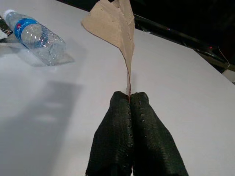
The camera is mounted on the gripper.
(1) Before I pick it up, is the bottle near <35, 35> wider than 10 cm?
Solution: No.
